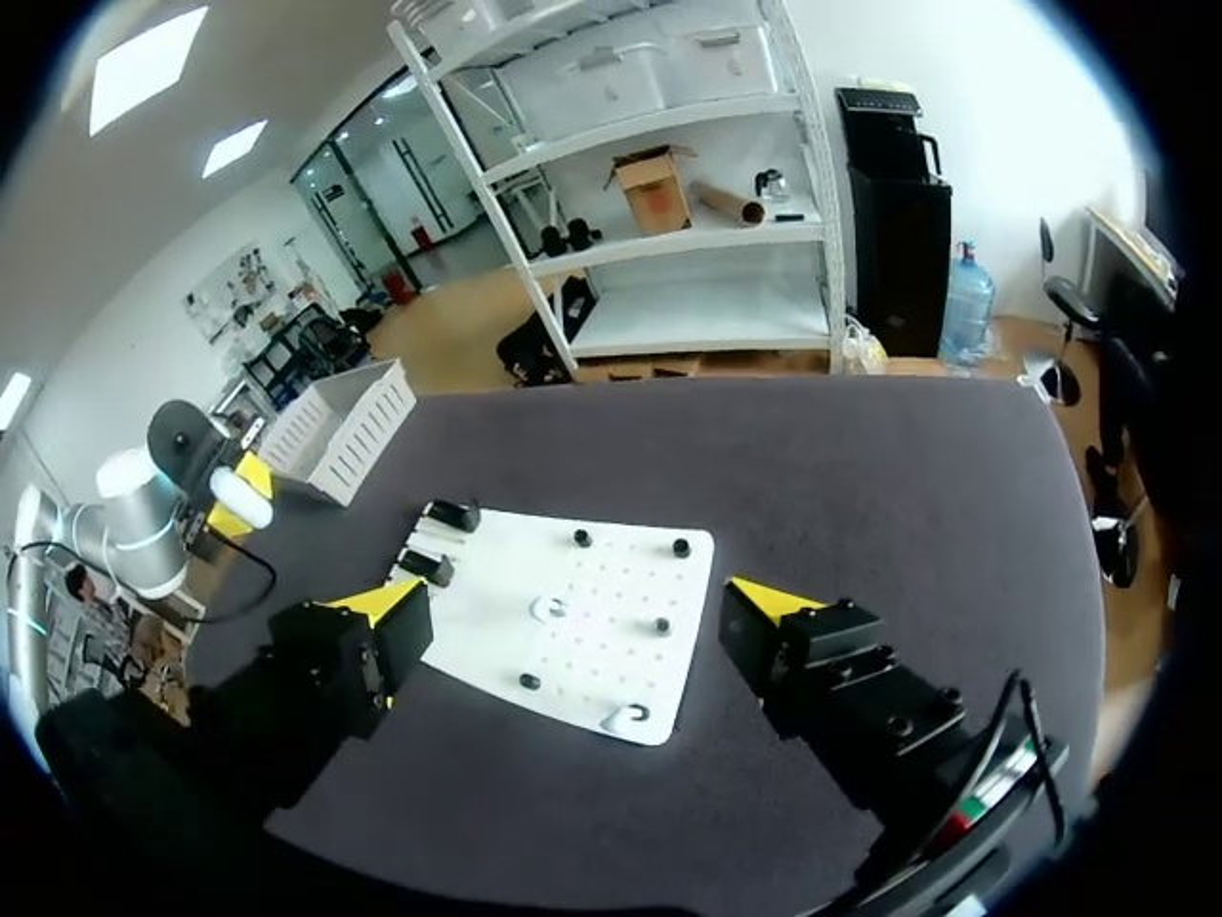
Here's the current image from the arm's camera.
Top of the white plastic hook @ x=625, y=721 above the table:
3 cm
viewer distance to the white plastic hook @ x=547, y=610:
26 cm
